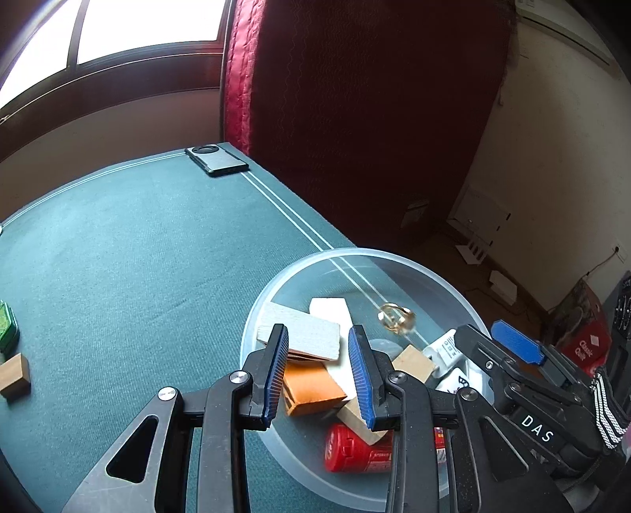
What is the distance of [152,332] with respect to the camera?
0.523 ft

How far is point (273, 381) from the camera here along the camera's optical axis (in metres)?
0.077

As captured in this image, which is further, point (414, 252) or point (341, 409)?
point (414, 252)

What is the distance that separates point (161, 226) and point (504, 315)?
1.819 m

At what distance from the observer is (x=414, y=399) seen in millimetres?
67

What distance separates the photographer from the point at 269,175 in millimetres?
394

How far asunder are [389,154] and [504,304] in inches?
55.97

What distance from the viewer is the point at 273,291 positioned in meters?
0.179

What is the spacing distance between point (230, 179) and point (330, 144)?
31.5cm

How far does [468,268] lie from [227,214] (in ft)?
5.783

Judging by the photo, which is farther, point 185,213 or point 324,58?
point 324,58

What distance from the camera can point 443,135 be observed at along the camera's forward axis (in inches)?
35.90

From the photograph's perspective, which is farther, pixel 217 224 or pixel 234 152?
pixel 234 152

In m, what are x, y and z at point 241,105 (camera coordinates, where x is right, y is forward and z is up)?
(-0.159, 0.415, 0.342)

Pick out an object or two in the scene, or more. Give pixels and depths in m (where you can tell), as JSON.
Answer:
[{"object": "small tan wooden block", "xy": [15, 375]}, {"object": "white rectangular block", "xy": [304, 336], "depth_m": 0.160}, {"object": "clear round plastic bowl", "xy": [252, 316]}, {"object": "orange block", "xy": [312, 389], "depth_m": 0.129}, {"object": "teal cloth table", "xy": [138, 245], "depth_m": 0.218}, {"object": "dark phone", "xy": [217, 159], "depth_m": 0.392}]

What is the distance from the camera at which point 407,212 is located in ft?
3.624

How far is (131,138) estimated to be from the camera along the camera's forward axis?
43.1 centimetres

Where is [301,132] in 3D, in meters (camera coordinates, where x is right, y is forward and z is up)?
(-0.033, 0.486, 0.303)
